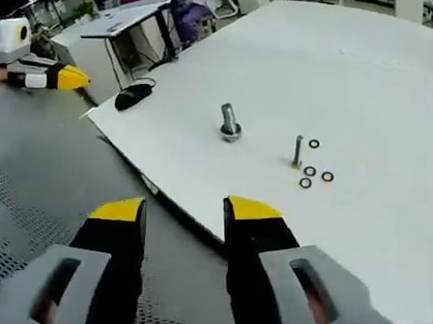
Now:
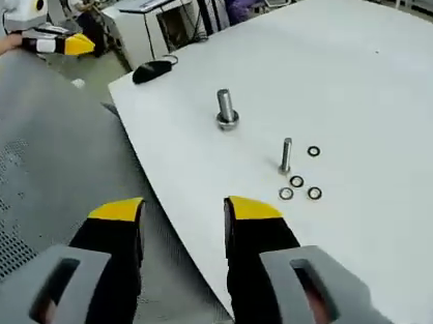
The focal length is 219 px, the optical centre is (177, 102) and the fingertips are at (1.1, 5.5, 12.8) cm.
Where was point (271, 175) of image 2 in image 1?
[286, 170]
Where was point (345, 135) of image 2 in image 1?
[337, 125]
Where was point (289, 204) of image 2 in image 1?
[308, 191]
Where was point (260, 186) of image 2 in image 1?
[277, 182]
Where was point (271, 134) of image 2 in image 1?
[274, 136]
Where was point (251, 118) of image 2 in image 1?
[252, 126]
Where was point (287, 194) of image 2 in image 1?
[306, 183]
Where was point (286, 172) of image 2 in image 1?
[298, 165]
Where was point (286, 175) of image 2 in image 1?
[299, 168]
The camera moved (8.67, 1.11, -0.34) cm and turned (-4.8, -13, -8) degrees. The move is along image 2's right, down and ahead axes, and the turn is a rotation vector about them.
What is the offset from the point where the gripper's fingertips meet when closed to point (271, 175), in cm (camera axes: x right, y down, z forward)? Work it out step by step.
Same point in image 1: (286, 170)
Lens distortion: too large to triangulate
Depth ≈ 25.2 cm
Right of the camera ≈ 12.2 cm
Down from the camera ≈ 9.4 cm
From the fingertips = (right, down, depth) − fingertips = (12.2, 9.4, 25.2) − (1.1, 5.5, 12.8) = (11.1, 3.9, 12.4) cm
Between the fingers? no
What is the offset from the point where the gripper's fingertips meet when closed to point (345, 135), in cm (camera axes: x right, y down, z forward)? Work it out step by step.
Same point in image 1: (337, 125)
Lens distortion: noticeable, but triangulation still works here
Without the rotation = (337, 125) rotated by (4.8, 13, 8) degrees = (422, 140)
Parallax in x = 422 − 345 = 77 px
Pixels from centre = 422 − 177 = 245 px
Depth = (focal length × move right − pixels from centre × move ahead) / parallax = (219 × 8.67 − 245 × (-0.34)) / 77 = (1898.73 − (-83.3)) / 77 = 1982.03 / 77 = 25.7 cm
Right of the camera ≈ 25.4 cm
Down from the camera ≈ 4.9 cm
From the fingertips = (right, down, depth) − fingertips = (25.4, 4.9, 25.7) − (1.1, 5.5, 12.8) = (24.3, -0.6, 12.9) cm
Between the fingers? no
